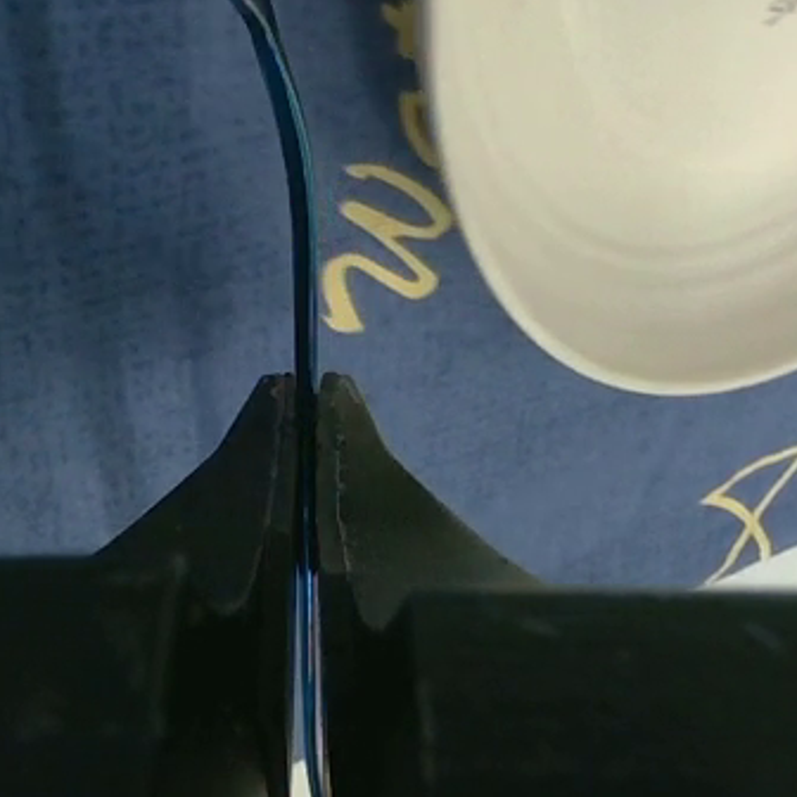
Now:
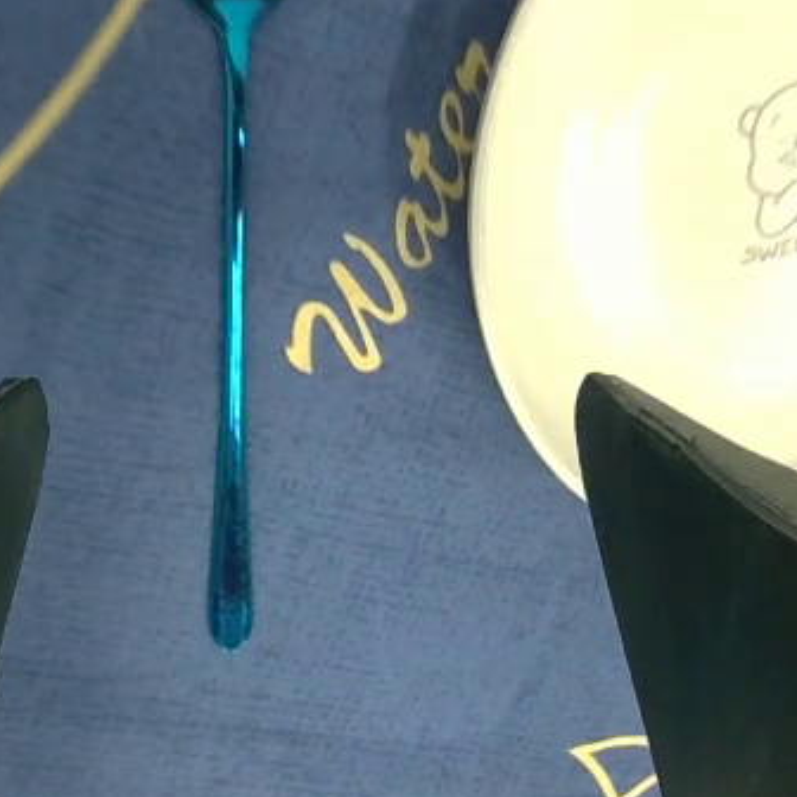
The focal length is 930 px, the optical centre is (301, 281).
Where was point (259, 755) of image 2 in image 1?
hidden
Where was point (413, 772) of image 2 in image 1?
hidden
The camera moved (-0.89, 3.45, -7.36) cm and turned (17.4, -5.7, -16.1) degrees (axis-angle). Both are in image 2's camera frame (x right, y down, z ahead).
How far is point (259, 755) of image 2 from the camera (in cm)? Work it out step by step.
Match in image 1: hidden, so can't triangulate
Depth ≈ 25.4 cm
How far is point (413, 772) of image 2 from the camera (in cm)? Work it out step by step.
Match in image 1: hidden, so can't triangulate
Depth ≈ 26.8 cm
